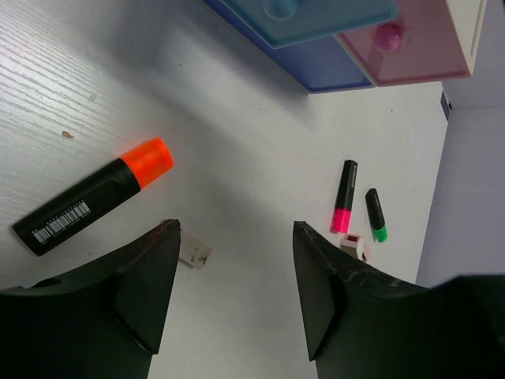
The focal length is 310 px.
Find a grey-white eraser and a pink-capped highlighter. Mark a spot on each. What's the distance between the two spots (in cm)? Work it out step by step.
Grey-white eraser: at (193, 251), depth: about 26.2 cm
Pink-capped highlighter: at (345, 198), depth: about 43.9 cm
Difference across the image: about 18.9 cm
Depth difference = 43.9 - 26.2 = 17.7 cm
Distance = sqrt(difference across the image^2 + depth difference^2) = sqrt(18.9^2 + 17.7^2) = 25.9 cm
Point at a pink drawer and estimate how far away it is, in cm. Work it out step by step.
Location: (410, 47)
Opposite edges: (340, 43), (478, 43)
Size in the image = 478 - 340 = 138 px
Physical size: about 11.4 cm
Depth = focal length * physical size / size in the image = 310 * 11.4 / 138 = 25.6 cm
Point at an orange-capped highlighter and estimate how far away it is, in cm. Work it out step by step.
Location: (95, 198)
Opposite edges: (23, 242), (167, 149)
Size in the image = sqrt((167 - 23)^2 + (242 - 149)^2) = 171 px
Physical size: about 10.5 cm
Depth = focal length * physical size / size in the image = 310 * 10.5 / 171 = 19.0 cm
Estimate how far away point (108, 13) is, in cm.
20.2
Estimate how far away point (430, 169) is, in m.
0.773
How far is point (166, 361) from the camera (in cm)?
26.5
